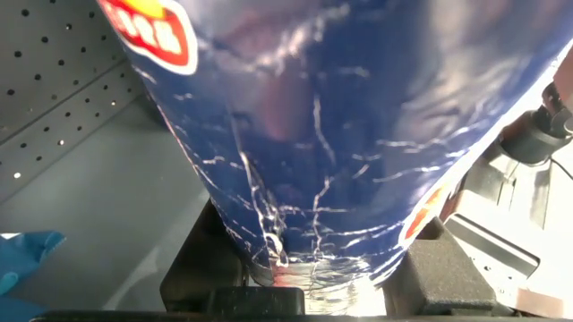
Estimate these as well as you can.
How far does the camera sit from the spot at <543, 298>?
Maybe 296 millimeters.

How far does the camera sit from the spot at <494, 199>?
Maybe 355 millimeters.

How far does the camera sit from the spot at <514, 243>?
Maybe 328 millimeters.

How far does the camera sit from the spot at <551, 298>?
Maybe 294 millimeters.

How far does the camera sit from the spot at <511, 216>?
Maybe 344 millimeters.

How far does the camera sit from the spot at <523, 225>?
Maybe 338 millimeters.

